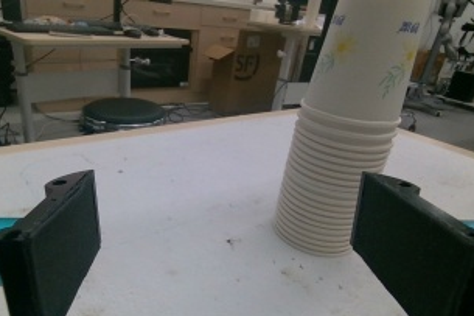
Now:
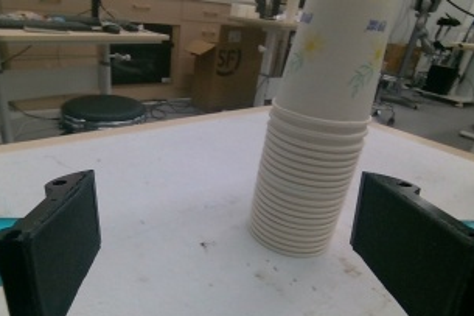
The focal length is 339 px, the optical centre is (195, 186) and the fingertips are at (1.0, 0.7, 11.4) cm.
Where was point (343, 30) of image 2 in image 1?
[375, 31]
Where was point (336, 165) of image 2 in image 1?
[365, 165]
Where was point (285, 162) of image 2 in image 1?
[314, 162]
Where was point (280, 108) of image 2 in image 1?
[309, 108]
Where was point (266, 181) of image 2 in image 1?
[293, 180]
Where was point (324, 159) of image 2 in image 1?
[353, 159]
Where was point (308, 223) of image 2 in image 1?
[335, 222]
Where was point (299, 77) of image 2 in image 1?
[329, 77]
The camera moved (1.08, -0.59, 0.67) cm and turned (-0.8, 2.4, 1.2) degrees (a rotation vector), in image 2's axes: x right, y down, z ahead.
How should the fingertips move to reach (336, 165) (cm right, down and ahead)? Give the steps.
Same point in image 1: (365, 165)
Lens distortion: small
Without the rotation = (365, 165) rotated by (0.8, -2.4, -1.2) degrees = (347, 157)
Disparity in x = 347 − 336 = 11 px
Pixels from centre = 347 − 195 = 152 px
Depth = (focal length × move right − pixels from centre × move ahead) / disparity = (339 × 1.08 − 152 × 0.67) / 11 = (366.12 − 101.84) / 11 = 264.28 / 11 = 24.0 cm
Right of the camera = (x − centre x) × depth / focal length = (336 − 195) × 24.0 / 339 = 10.0 cm
Down from the camera = (y − centre y) × depth / focal length = (165 − 186) × 24.0 / 339 = -1.5 cm
From the fingertips = (right, down, depth) − fingertips = (10.0, -1.5, 24.0) − (1.0, 0.7, 11.4) = (9.0, -2.2, 12.6) cm
Is that point where the fingertips would close? no
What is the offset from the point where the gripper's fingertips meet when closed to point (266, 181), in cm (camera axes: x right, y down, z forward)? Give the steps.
Same point in image 1: (293, 180)
Lens distortion: small
Without the rotation = (293, 180) rotated by (0.8, -2.4, -1.2) degrees = (278, 173)
Disparity in x = 278 − 266 = 12 px
Pixels from centre = 278 − 195 = 83 px
Depth = (focal length × move right − pixels from centre × move ahead) / disparity = (339 × 1.08 − 83 × 0.67) / 12 = (366.12 − 55.61) / 12 = 310.51 / 12 = 25.9 cm
Right of the camera = (x − centre x) × depth / focal length = (266 − 195) × 25.9 / 339 = 5.4 cm
Down from the camera = (y − centre y) × depth / focal length = (181 − 186) × 25.9 / 339 = -0.4 cm
From the fingertips = (right, down, depth) − fingertips = (5.4, -0.4, 25.9) − (1.0, 0.7, 11.4) = (4.4, -1.1, 14.5) cm
Is that point where the fingertips would close? no
